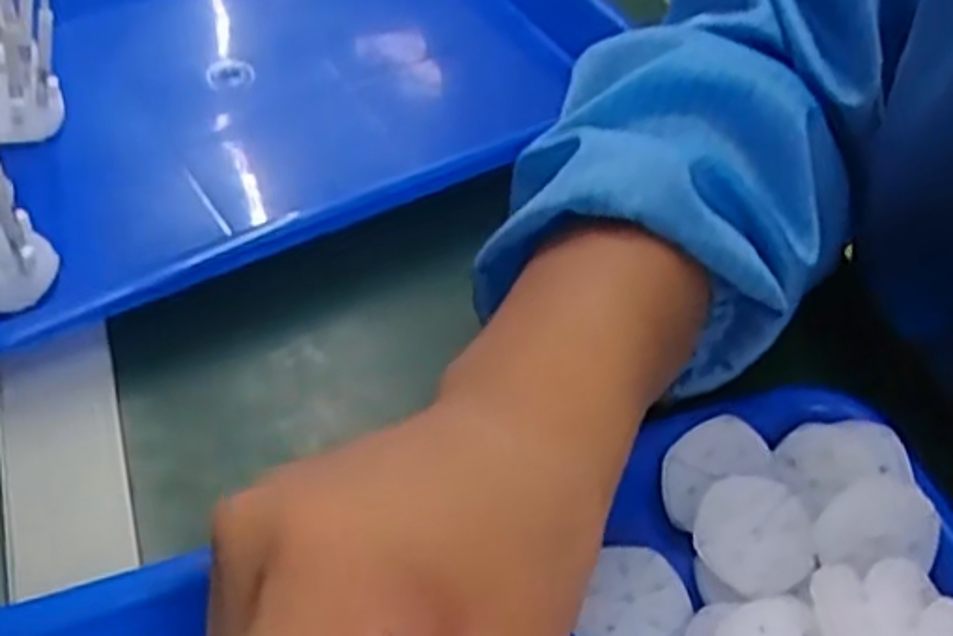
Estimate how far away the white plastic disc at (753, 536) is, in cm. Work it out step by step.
Edges: (752, 475), (752, 598)
Real size ≈ 3.8 cm
Apparent size = 598 - 475 = 123 px
Focal length ≈ 1070 px
Depth = focal length * real size / apparent size = 1070 * 3.8 / 123 = 33.1 cm
